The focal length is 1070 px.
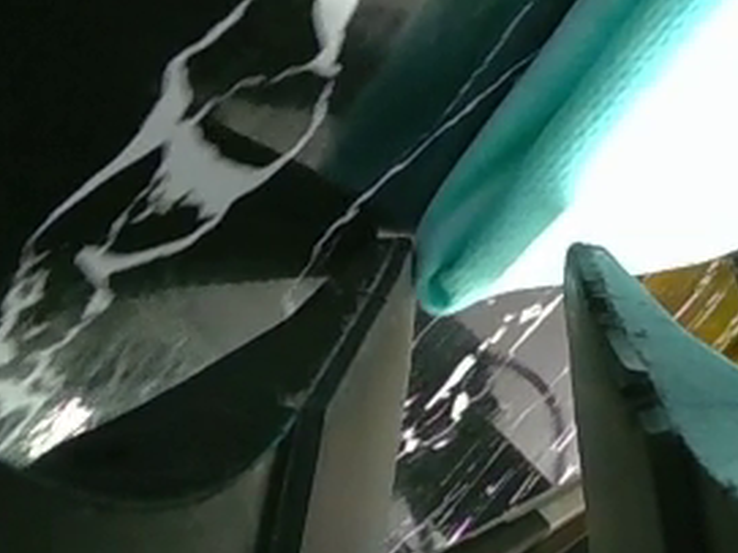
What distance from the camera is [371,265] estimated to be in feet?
0.45

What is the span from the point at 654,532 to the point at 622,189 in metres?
0.08

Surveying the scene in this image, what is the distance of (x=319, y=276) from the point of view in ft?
0.47

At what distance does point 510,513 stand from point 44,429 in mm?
311

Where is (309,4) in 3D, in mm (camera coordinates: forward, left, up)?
(100, 6, 26)

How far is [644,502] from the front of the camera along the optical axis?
0.302ft

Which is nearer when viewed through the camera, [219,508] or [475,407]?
[219,508]

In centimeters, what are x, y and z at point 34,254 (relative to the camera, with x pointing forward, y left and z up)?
(9.9, 3.0, 0.2)

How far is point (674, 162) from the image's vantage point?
17.0 cm

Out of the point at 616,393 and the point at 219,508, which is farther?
the point at 616,393

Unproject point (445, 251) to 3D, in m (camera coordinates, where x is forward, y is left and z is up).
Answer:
(0.153, -0.011, 0.004)

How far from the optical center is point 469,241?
15.0 centimetres

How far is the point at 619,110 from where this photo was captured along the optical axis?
0.14 m

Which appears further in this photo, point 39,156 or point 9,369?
point 9,369

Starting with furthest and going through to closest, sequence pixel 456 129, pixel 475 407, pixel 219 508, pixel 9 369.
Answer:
pixel 475 407, pixel 456 129, pixel 9 369, pixel 219 508

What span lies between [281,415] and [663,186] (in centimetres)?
10.7

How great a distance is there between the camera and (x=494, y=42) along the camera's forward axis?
0.426 ft

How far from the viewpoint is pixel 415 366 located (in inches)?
7.86

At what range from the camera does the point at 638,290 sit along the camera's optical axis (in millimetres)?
126

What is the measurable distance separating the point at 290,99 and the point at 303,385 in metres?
0.03

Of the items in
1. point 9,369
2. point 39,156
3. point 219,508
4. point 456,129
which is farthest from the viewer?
point 456,129

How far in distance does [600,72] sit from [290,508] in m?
0.07
